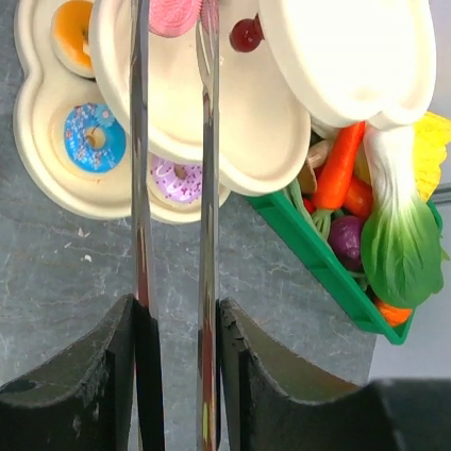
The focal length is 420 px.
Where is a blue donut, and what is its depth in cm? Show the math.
Pixel: (92, 116)
Edges: (72, 110), (113, 167)
Span in the image = √((113 - 72)² + (167 - 110)²) = 70 px
Actual span ≈ 6.0 cm
Distance = focal length · actual span / span in the image = 420 · 6.0 / 70 = 36.0 cm
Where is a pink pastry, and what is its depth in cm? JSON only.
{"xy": [171, 16], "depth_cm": 22.4}
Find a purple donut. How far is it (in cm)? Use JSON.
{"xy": [179, 181], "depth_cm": 42.4}
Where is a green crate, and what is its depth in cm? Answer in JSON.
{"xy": [273, 206], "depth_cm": 48.7}
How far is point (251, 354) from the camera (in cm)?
9.2
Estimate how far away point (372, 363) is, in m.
0.668
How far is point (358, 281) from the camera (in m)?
0.585
